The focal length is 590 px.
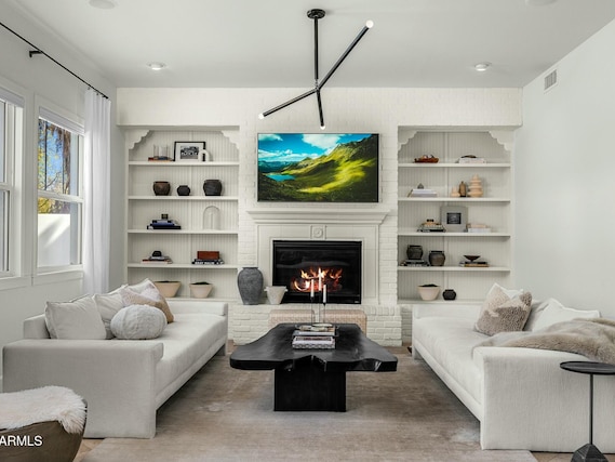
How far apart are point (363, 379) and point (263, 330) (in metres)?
2.00

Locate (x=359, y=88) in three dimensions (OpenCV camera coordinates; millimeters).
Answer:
(597, -1642, 6736)

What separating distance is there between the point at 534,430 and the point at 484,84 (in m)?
4.41

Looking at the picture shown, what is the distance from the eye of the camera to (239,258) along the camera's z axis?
682cm

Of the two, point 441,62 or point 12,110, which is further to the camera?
point 441,62

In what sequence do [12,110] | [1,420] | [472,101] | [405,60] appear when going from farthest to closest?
[472,101]
[405,60]
[12,110]
[1,420]

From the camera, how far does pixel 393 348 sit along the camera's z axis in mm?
6340

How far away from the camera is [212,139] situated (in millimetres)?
7302

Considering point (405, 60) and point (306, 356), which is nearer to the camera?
point (306, 356)

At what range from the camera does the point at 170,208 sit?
7.36 m

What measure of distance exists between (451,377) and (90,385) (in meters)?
2.30

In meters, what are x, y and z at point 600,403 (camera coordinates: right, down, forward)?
(1.59, 0.93, 3.16)

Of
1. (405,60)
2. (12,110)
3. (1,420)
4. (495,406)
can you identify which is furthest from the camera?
(405,60)

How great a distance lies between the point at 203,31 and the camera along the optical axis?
4965 mm

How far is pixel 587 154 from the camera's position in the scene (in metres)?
5.04

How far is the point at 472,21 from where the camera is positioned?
4.67 m

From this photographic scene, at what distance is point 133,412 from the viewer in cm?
330

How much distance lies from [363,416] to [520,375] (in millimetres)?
1061

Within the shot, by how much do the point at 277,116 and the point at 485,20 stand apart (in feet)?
9.24

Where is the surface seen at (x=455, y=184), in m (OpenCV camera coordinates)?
(1.85, -0.58, 7.31)

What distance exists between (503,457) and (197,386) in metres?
2.35

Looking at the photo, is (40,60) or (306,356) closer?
(306,356)

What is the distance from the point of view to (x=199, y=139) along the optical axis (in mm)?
7299
